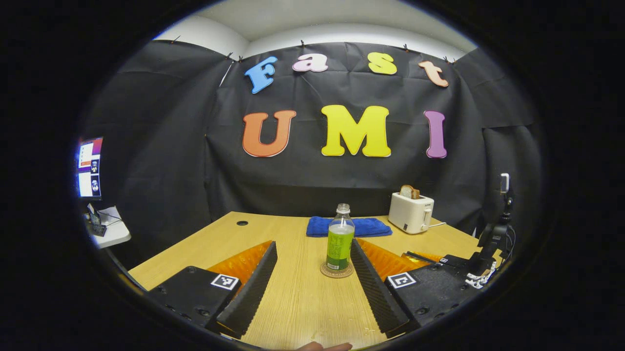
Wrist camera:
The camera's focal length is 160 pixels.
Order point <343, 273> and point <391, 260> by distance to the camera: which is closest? point <391, 260>
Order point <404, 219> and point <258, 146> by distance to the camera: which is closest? point <404, 219>
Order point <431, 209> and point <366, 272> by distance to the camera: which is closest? point <366, 272>
